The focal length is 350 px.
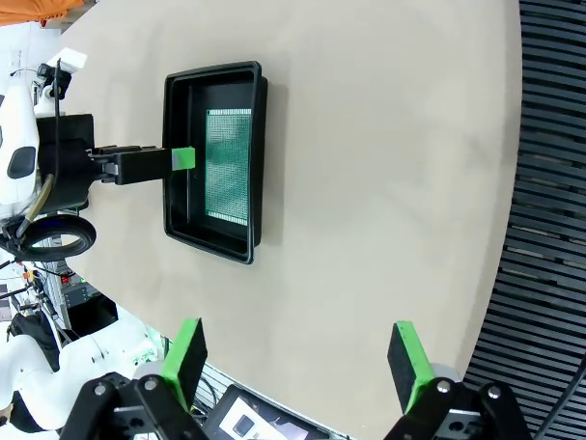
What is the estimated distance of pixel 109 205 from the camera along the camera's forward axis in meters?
0.548

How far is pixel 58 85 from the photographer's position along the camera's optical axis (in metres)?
0.226

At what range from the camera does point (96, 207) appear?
0.585 m

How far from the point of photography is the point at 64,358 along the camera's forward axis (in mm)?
656

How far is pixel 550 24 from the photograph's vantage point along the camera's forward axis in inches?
5.89

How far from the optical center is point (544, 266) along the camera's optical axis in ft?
0.610

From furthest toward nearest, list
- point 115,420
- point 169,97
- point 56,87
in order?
point 169,97
point 56,87
point 115,420

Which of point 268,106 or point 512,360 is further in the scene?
point 268,106

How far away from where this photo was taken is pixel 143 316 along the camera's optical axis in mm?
551

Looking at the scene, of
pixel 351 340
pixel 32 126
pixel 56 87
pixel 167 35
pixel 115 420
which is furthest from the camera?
pixel 167 35

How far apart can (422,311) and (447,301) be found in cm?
2.4

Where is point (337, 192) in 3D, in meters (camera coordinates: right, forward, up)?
(0.038, 0.291, 0.023)

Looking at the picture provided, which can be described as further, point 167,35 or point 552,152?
point 167,35

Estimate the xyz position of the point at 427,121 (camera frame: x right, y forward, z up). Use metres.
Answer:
(0.099, 0.236, 0.074)

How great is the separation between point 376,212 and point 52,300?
1.932 m

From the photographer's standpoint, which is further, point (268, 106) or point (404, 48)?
point (268, 106)

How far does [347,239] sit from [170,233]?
0.701 feet

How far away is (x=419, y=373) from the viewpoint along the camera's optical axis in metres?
0.098

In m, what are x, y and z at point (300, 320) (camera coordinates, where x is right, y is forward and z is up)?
(0.008, 0.343, -0.103)

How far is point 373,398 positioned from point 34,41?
3.642m

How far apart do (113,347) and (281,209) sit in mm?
685

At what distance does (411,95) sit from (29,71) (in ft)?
11.480

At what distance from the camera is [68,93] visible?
1.985 feet
